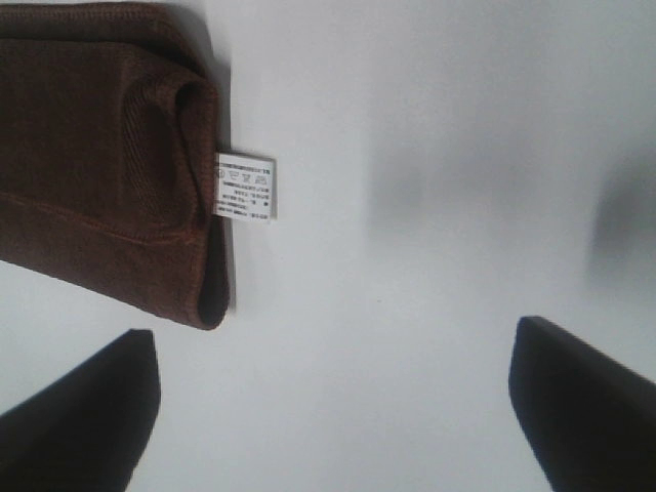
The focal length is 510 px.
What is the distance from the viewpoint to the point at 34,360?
326mm

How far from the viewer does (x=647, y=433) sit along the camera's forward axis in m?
0.073

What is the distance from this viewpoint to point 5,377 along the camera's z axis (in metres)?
0.350

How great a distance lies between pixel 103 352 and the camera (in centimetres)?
10.4

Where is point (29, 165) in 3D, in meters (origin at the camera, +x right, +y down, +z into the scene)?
(-0.135, -0.028, 0.234)

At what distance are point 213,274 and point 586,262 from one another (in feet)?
0.458

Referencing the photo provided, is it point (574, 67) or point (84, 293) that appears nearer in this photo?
point (574, 67)

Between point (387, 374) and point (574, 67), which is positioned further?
point (387, 374)

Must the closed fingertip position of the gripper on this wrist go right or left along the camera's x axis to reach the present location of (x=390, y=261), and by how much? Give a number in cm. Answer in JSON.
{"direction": "right", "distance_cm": 2.2}

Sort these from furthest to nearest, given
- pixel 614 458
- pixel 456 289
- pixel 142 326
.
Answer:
pixel 142 326
pixel 456 289
pixel 614 458

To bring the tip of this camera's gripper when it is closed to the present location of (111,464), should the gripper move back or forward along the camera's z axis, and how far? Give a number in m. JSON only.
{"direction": "back", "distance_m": 0.023}

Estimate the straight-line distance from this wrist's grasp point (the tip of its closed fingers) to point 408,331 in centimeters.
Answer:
7.7

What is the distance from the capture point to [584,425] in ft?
0.297

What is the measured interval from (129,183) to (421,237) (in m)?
0.120

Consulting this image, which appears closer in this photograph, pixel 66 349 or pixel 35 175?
pixel 35 175

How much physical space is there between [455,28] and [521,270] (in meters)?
0.077

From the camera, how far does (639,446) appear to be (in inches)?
2.96

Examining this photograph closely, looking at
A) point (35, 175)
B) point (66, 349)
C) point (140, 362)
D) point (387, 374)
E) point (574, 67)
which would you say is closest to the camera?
point (140, 362)

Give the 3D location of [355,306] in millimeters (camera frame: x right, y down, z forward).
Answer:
(10, 31, 199)

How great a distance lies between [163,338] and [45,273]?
0.216 ft

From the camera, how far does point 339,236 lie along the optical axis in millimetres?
192

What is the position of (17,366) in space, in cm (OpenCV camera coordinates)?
(-20.3, 9.0, 33.8)

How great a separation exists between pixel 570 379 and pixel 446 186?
0.084 meters

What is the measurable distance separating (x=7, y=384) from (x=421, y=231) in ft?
1.064

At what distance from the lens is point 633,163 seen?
14.1 centimetres

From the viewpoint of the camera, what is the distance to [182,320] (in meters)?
0.219

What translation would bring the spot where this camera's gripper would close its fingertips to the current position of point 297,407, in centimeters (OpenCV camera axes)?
(-1.4, 4.9, 11.0)
